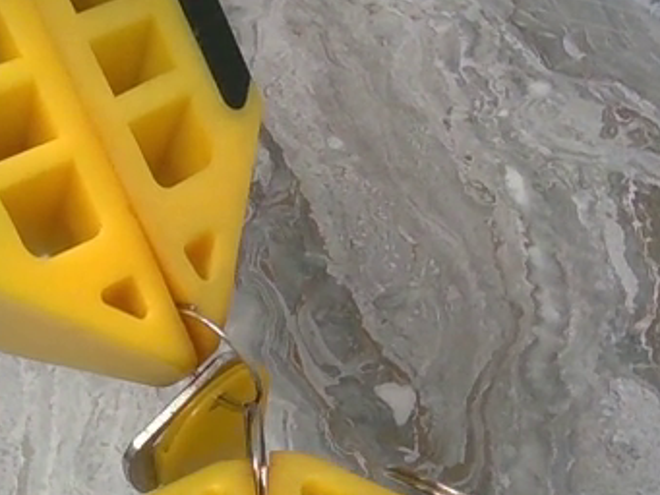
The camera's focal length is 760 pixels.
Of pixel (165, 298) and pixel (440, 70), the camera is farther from pixel (440, 70).
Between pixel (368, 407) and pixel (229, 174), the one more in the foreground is pixel (229, 174).
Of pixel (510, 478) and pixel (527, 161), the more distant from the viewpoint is pixel (527, 161).
